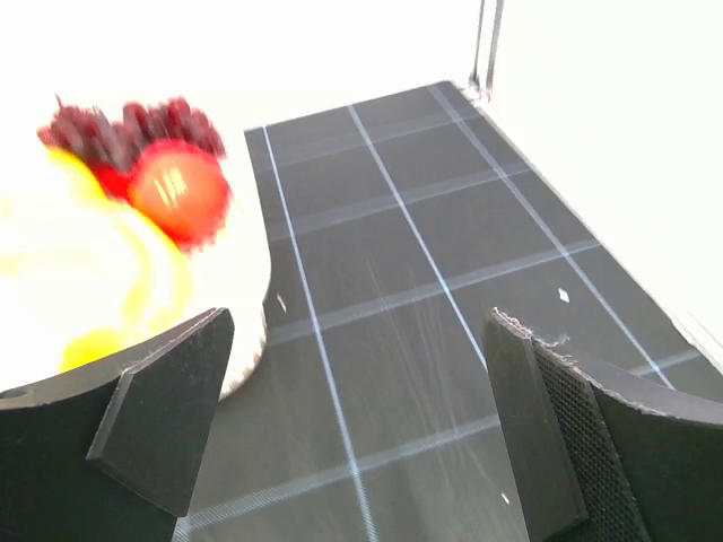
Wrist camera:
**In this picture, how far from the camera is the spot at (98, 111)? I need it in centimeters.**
The spot at (98, 111) sits about 40.1 cm away.

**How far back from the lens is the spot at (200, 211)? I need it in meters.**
Looks like 0.349 m.

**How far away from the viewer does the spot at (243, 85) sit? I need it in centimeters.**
Approximately 50.6 cm.

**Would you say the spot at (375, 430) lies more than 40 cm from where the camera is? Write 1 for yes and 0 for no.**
0

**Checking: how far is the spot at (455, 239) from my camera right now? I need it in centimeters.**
Estimated at 37.9 cm.

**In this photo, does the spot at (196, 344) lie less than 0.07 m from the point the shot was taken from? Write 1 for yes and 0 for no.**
0

